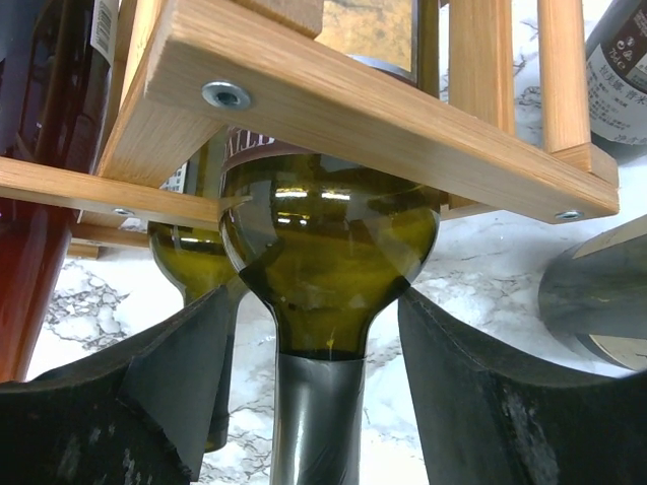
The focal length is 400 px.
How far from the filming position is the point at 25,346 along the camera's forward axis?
174 millimetres

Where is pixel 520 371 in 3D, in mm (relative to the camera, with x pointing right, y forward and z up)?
(35, 70, -23)

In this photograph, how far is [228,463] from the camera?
0.28 metres

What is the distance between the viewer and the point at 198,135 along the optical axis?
0.10 meters

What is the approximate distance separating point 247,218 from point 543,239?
222 millimetres

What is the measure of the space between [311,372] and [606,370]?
222 mm

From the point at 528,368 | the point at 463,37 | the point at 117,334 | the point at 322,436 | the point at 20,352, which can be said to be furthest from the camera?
the point at 117,334

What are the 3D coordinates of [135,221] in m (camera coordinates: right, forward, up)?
(-0.115, 0.243, 0.013)

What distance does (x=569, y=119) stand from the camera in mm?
116

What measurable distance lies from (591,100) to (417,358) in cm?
19.7

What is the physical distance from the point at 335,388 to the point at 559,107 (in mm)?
108

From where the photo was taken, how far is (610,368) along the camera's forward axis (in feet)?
0.79

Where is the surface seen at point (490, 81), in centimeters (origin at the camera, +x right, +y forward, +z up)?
(5.3, 12.6, 5.1)

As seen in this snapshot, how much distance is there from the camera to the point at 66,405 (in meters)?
0.06

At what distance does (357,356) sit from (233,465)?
209mm

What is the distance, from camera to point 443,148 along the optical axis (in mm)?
78

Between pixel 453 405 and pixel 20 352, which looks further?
pixel 20 352

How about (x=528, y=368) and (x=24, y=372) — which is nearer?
(x=528, y=368)

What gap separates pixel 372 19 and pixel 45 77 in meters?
0.15

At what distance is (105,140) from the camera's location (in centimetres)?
19.6

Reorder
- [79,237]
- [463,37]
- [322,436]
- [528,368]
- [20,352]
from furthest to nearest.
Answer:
[79,237] → [20,352] → [463,37] → [322,436] → [528,368]

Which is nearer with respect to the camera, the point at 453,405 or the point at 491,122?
the point at 453,405

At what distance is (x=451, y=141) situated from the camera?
76 millimetres
